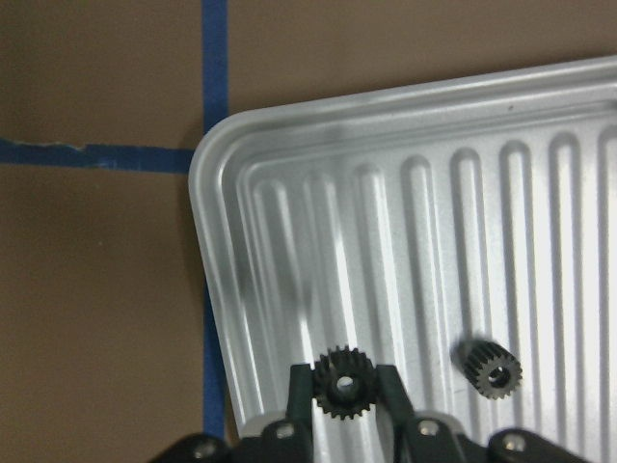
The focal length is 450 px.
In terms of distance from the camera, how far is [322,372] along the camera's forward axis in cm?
14.7

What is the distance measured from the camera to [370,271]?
0.634 feet

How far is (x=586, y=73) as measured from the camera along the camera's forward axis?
0.176 meters

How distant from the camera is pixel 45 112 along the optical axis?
179 millimetres

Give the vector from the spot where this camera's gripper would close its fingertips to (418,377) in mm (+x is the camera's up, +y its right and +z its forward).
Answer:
(-9, 37, 43)

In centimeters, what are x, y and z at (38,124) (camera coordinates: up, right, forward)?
(4.3, -11.0, 18.0)

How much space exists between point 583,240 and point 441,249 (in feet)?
0.203

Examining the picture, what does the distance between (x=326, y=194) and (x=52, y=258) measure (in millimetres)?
120

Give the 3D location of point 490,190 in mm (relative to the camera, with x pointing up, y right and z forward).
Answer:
(17, 75, 187)

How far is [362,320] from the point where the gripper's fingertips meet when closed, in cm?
4.3

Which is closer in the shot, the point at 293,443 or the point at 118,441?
the point at 293,443

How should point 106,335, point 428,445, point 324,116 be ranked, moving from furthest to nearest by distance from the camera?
point 106,335 → point 324,116 → point 428,445

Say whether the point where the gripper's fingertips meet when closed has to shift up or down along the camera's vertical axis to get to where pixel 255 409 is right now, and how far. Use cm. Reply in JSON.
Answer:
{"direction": "down", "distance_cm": 2.3}

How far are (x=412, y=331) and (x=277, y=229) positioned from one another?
75mm

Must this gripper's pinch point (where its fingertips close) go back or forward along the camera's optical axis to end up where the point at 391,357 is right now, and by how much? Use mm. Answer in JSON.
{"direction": "forward", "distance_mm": 41}

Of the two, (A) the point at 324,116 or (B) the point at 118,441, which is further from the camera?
(B) the point at 118,441

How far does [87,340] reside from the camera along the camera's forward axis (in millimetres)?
198

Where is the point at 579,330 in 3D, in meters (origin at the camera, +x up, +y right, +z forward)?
(-0.044, 0.121, 0.201)

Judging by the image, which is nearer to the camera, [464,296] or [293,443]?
[293,443]

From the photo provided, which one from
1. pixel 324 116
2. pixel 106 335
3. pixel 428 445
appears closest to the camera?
pixel 428 445

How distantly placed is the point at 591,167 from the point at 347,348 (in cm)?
12.8

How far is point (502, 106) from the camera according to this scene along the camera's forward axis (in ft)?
0.592

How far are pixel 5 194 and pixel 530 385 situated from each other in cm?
24.4

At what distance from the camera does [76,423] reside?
20.6 centimetres

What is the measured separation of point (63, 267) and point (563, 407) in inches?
9.21

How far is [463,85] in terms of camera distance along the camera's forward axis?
17.4 centimetres

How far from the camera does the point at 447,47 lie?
0.583ft
